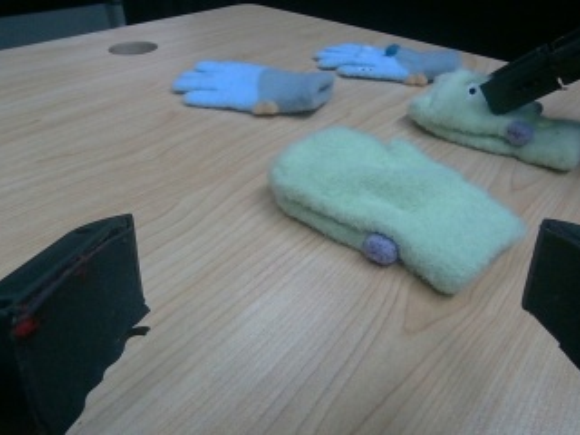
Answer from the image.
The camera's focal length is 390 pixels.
[request] Which one is deeper in the image, the surface at (486, 144) or the surface at (412, 82)?
[reply] the surface at (412, 82)
[request] camera to the surface at (287, 270) distance pls
In mm, please.
[reply] 172 mm
[request] Depth to the surface at (517, 280), please. In mm, please.
[reply] 171 mm
[request] how far is the surface at (4, 196) from the surface at (517, 280) in real life
In mm, please.
[reply] 258 mm
